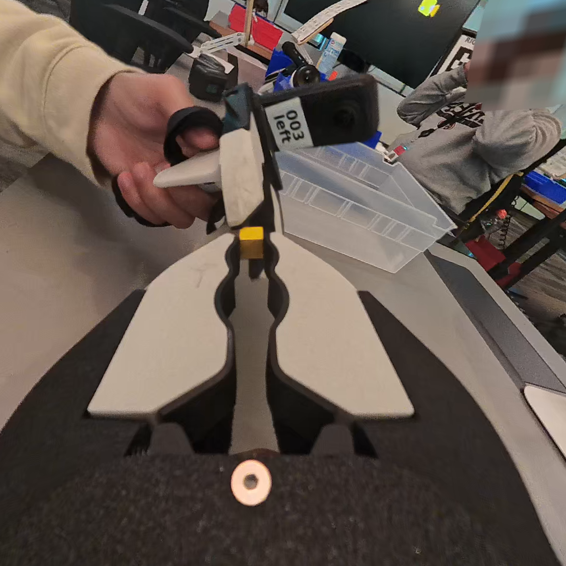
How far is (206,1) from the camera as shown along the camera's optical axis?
1.502m

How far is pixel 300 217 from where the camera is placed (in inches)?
15.88

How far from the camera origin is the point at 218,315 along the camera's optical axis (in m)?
0.085

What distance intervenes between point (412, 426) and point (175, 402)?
47 mm

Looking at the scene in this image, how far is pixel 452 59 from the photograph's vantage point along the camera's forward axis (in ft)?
5.207

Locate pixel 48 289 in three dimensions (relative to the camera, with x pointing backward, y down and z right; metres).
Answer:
(-0.210, 0.005, -0.166)

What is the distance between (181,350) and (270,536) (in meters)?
0.041

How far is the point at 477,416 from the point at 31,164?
168.8 centimetres

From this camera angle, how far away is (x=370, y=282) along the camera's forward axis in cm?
43.5

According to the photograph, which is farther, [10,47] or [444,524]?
[10,47]

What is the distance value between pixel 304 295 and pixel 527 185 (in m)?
3.338

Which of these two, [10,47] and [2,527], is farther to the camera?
[10,47]

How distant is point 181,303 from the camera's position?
0.088 metres

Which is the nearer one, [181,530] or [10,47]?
[181,530]

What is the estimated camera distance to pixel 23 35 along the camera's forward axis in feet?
0.672

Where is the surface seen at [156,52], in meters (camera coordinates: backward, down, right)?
(-0.828, -0.649, -0.358)

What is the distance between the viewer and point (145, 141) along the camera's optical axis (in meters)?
0.220

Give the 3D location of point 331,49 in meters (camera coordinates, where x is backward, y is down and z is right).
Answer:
(-1.679, -1.267, 0.251)

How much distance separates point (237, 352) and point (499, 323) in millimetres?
466

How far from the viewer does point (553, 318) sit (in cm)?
291.9

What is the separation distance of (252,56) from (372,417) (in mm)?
1995
